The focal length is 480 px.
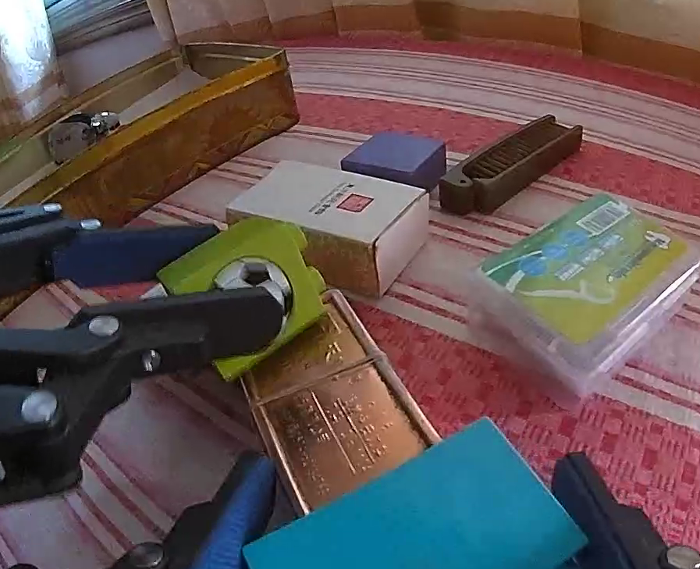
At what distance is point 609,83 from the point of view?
0.319 metres

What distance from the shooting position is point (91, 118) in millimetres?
332

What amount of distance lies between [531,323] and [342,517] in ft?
0.255

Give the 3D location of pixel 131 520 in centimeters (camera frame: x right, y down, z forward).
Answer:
(-7.3, 7.3, 12.9)

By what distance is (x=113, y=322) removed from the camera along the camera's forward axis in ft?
0.317

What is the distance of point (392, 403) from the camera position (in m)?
0.125

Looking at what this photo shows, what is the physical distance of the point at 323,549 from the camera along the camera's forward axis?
0.281 ft

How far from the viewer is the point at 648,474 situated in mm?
110

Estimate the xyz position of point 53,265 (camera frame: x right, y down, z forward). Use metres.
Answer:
(-0.093, -0.008, 0.129)

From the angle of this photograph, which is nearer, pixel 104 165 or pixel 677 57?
pixel 104 165

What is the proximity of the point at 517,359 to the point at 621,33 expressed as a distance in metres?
0.356

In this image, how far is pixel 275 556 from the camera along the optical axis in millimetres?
86

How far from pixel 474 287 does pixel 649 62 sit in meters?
0.345

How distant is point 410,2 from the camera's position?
1.381 ft

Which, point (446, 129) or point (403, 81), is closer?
point (446, 129)

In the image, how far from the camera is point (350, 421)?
0.124m

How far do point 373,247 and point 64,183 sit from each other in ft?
0.599

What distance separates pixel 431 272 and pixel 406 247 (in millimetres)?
14

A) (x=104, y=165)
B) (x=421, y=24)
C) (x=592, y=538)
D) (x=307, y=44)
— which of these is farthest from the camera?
(x=307, y=44)

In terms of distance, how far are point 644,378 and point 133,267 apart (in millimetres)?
169

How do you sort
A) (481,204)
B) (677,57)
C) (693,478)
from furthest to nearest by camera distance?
1. (677,57)
2. (481,204)
3. (693,478)

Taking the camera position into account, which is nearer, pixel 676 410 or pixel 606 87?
pixel 676 410

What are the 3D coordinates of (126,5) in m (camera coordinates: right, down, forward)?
(-0.408, -0.497, 0.675)
